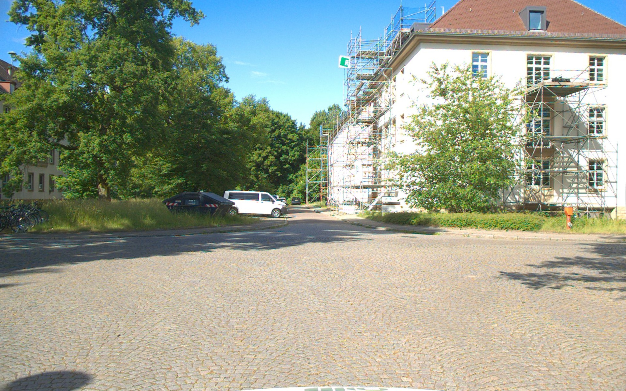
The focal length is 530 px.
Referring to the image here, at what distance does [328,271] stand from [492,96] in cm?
2391

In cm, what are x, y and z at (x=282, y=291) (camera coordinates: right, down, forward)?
(-58, 156, 872)

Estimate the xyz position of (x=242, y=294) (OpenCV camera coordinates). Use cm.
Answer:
(-121, 155, 840)

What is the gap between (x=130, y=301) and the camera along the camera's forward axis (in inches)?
308

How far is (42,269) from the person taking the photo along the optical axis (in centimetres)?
1129

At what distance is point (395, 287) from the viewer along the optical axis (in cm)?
922

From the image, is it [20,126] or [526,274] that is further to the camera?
[20,126]

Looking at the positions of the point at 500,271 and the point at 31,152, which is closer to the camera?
the point at 500,271

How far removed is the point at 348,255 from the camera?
46.2ft

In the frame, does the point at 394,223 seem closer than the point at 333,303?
No

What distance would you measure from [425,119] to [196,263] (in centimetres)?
2653

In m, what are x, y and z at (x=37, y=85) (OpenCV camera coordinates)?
(-20.62, -7.50, 38.66)

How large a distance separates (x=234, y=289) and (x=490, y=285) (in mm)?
4680

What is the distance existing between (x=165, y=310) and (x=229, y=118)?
61108 mm

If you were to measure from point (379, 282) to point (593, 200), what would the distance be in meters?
32.7

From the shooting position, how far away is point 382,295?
850cm

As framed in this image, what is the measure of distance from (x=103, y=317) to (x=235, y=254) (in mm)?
7289

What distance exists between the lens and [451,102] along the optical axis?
3087cm

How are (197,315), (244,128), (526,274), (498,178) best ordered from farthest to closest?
(244,128), (498,178), (526,274), (197,315)

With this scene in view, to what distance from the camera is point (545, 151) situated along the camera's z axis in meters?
36.4

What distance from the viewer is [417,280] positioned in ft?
33.1

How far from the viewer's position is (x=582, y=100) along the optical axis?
3674 centimetres

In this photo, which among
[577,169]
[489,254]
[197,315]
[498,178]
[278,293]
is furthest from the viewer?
[577,169]
